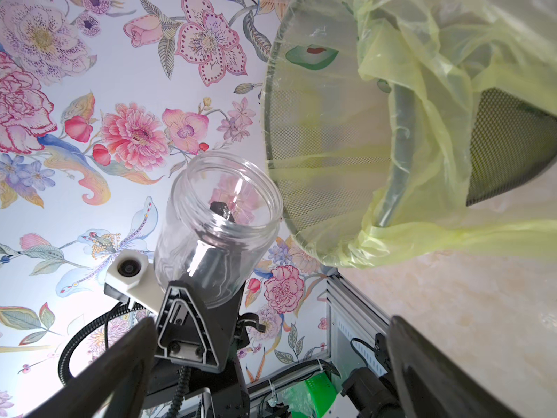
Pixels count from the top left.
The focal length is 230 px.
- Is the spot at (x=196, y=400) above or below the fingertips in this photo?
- The spot at (x=196, y=400) appears below the fingertips in the photo.
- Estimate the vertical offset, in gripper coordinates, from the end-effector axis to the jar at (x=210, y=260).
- It's 24 millimetres down in the gripper's frame.
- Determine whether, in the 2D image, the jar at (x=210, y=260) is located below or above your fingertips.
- The jar at (x=210, y=260) appears above the fingertips in the 2D image.
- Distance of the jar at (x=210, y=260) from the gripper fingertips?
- Around 88 millimetres to the jar at (x=210, y=260).
